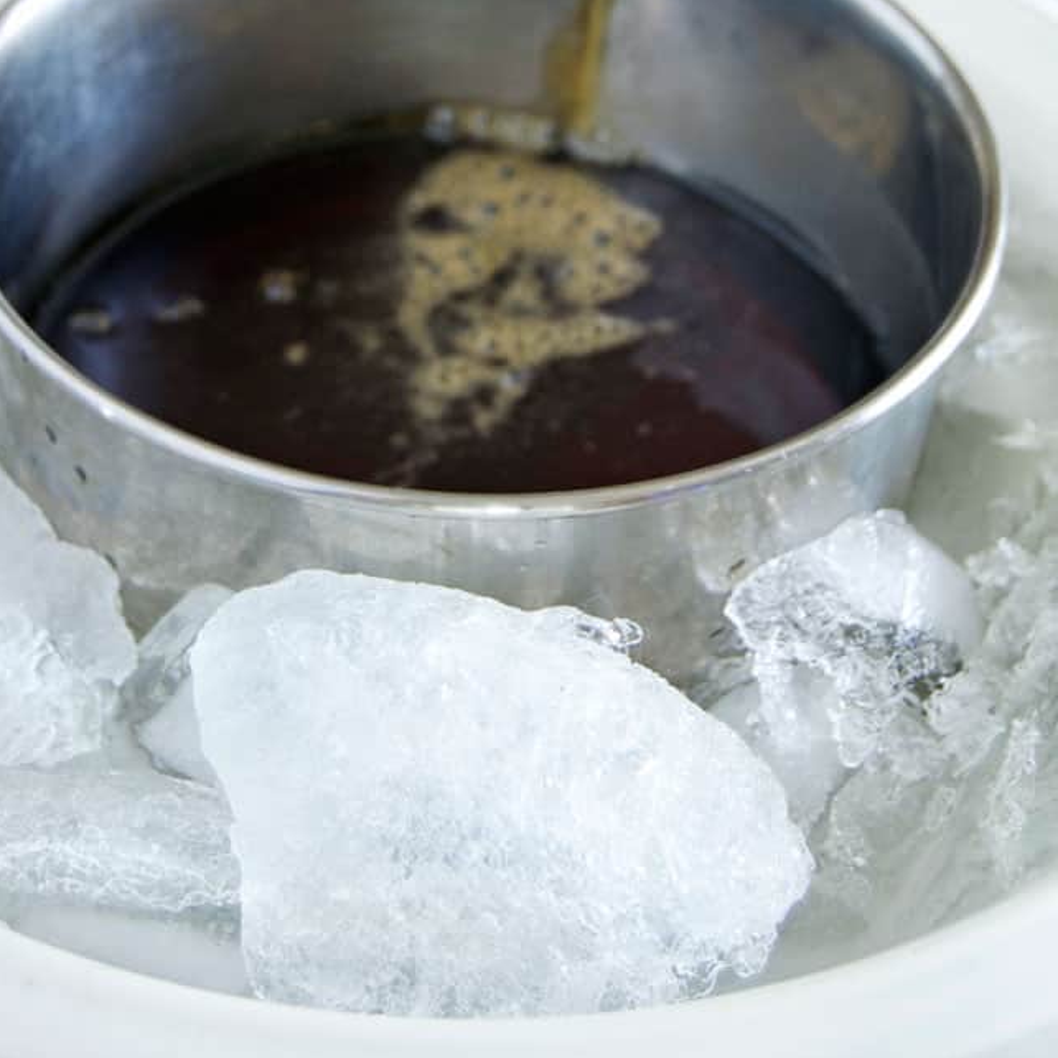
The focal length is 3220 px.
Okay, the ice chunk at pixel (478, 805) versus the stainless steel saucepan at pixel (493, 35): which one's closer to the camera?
The ice chunk.

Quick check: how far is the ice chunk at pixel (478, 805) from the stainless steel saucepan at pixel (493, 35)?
Around 0.221 meters.

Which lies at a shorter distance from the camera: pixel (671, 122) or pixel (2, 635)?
Pixel (2, 635).

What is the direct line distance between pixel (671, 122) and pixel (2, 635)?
Around 0.201 meters.

